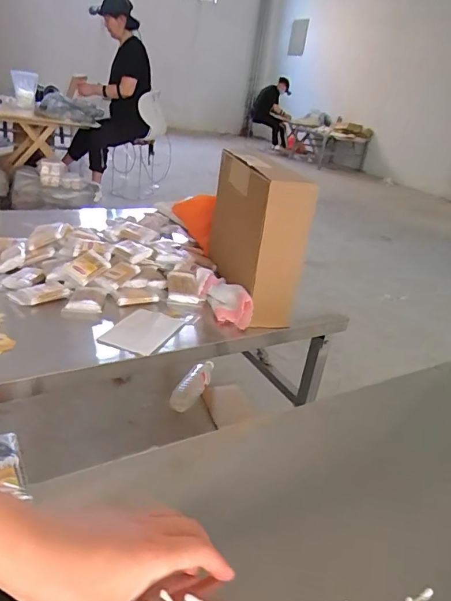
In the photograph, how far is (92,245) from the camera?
0.89 meters

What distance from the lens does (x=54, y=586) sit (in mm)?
262

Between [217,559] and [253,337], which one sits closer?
[217,559]

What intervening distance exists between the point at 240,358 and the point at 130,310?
64.3 centimetres

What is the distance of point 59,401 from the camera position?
112.2cm

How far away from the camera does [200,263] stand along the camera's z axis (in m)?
0.96

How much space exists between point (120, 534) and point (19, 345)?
42.7 cm

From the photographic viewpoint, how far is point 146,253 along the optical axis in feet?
2.90

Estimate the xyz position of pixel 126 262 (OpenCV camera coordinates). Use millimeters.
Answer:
(-195, -74, 864)

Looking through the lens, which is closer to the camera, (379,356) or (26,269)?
(26,269)

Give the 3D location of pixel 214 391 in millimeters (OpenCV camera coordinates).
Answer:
(-33, 284, 1372)

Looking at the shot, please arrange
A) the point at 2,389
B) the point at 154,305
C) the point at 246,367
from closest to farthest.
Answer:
the point at 2,389
the point at 154,305
the point at 246,367

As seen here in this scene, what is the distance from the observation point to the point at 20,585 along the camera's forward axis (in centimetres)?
25.9

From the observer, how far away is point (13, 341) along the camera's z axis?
2.136 ft

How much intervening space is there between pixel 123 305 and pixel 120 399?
21.09 inches

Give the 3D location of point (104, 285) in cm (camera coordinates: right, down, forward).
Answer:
(-22.5, -2.8, 82.0)

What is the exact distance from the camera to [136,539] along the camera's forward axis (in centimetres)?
29.3

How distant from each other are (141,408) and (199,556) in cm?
99.5

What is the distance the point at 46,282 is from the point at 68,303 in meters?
0.09

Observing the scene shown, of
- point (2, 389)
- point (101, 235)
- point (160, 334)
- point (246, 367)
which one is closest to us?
point (2, 389)

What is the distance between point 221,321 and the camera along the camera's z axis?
2.603ft

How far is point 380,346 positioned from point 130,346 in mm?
1621

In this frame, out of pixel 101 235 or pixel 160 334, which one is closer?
pixel 160 334
